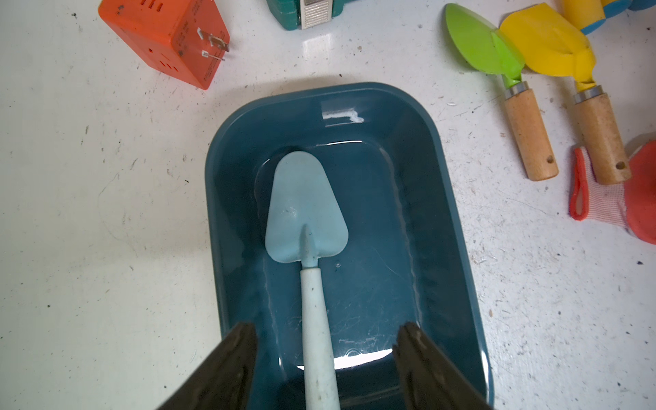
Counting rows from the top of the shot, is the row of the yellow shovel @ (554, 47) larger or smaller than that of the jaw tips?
smaller
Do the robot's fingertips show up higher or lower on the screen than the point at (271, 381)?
higher
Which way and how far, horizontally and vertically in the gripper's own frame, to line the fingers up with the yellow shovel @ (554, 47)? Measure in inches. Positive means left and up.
-8.8, 4.5
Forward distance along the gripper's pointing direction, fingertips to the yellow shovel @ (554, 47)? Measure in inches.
8.0
